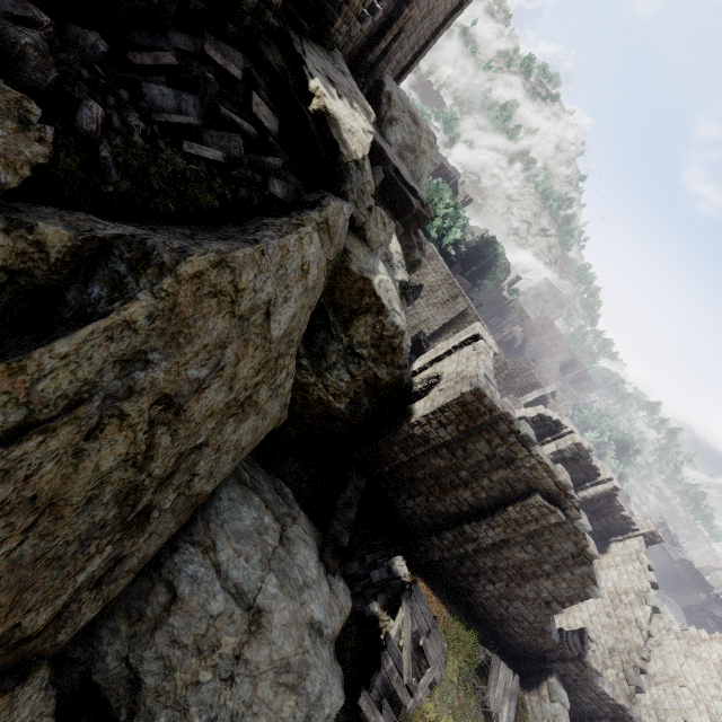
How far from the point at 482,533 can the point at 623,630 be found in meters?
14.4

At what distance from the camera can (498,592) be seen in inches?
646

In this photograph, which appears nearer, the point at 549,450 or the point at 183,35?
the point at 183,35

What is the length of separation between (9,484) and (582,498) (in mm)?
27721

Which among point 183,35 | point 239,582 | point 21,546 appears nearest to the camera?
point 21,546

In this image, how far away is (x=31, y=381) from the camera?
3.46m

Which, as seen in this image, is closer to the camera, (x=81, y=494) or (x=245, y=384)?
(x=81, y=494)

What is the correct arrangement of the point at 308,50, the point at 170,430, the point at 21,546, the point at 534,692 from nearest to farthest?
the point at 21,546
the point at 170,430
the point at 308,50
the point at 534,692

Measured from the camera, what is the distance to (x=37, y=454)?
12.3 ft

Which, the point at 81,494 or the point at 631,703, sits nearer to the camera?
the point at 81,494

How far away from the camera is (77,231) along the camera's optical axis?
3904 mm

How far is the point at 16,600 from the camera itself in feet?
14.6

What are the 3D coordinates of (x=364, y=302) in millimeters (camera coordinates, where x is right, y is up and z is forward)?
(118, 1743, 10828)

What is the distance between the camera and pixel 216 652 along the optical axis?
740 centimetres

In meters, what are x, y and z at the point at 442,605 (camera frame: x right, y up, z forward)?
(3.65, -10.91, 16.12)

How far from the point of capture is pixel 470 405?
12.2m

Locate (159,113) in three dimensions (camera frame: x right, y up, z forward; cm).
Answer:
(-333, 409, 596)

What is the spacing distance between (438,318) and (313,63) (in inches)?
1059

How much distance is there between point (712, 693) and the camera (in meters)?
19.8

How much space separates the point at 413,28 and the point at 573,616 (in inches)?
1375

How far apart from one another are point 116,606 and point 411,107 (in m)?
21.8

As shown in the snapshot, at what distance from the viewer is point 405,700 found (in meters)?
11.6

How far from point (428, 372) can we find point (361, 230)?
7.59 meters
